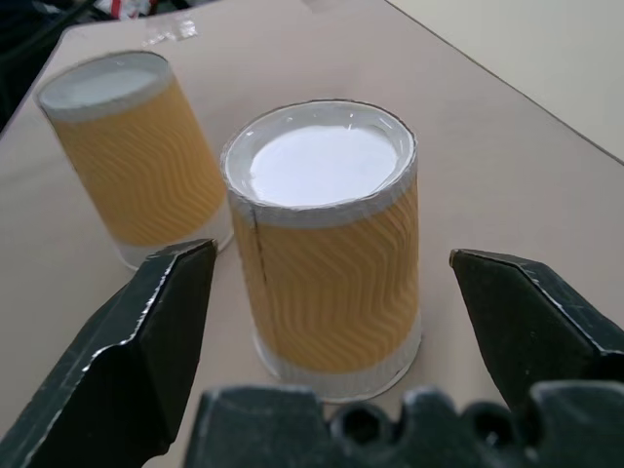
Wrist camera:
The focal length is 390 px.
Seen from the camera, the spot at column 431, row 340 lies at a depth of 16 centimetres.
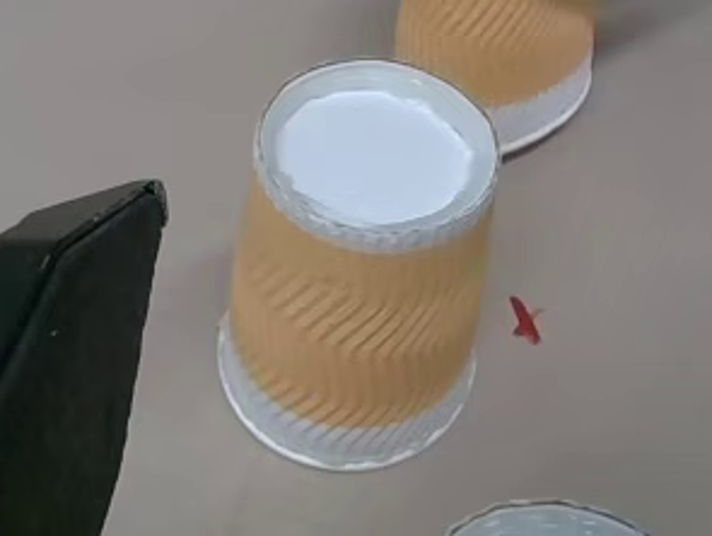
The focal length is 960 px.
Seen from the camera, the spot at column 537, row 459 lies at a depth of 26 centimetres.
